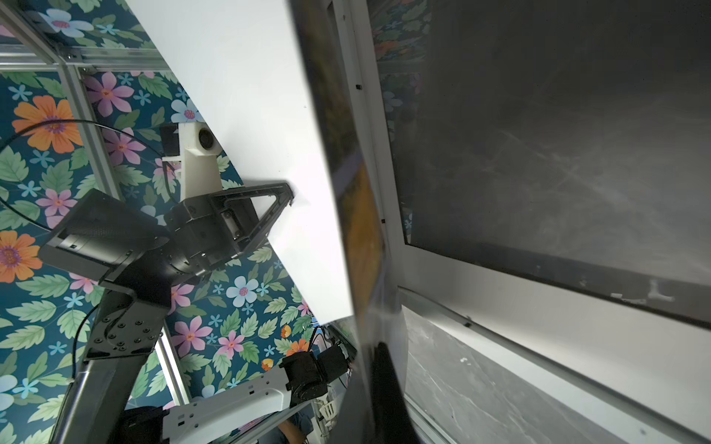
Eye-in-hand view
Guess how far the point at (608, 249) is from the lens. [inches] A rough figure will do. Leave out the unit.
5
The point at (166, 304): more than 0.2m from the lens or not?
yes
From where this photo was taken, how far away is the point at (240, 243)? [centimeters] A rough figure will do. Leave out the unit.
24
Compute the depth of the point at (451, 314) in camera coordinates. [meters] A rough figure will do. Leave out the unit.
0.24
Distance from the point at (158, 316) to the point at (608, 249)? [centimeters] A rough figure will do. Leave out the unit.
40
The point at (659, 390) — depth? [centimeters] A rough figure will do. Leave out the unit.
13
